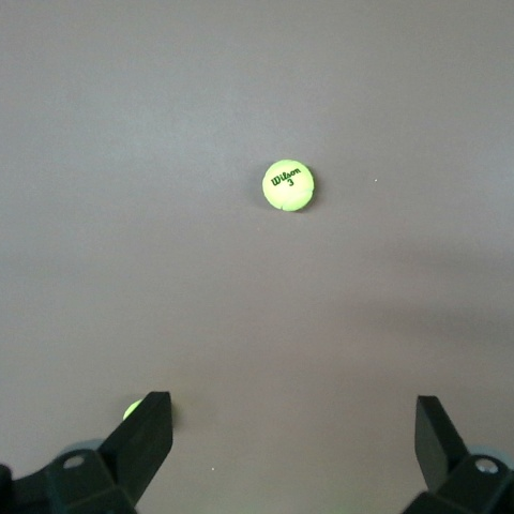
three-part gripper move to the tennis ball at pixel <287, 182> (inches):
left: 1.3, up: 5.2 and forward: 15.2
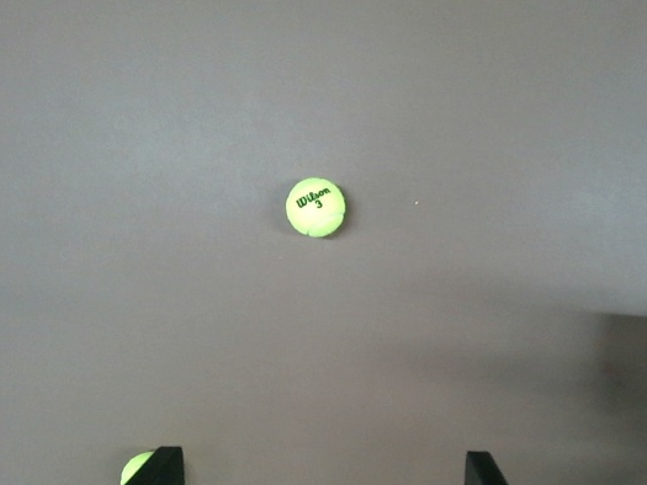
three-part gripper move to the tennis ball at pixel <314, 204> (inches):
left: 1.4, up: 5.2 and forward: 15.2
